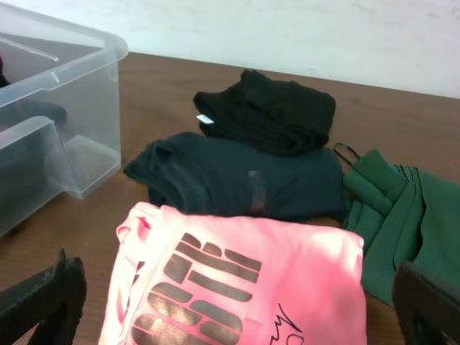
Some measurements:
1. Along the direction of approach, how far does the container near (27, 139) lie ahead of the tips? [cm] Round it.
16 centimetres.
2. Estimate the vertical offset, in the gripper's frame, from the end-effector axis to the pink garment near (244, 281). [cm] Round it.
8 centimetres down.
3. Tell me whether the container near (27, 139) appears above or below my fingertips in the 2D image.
Above.
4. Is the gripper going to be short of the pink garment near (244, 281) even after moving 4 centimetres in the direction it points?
Yes.
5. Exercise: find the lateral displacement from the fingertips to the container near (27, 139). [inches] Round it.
7 inches to the left.
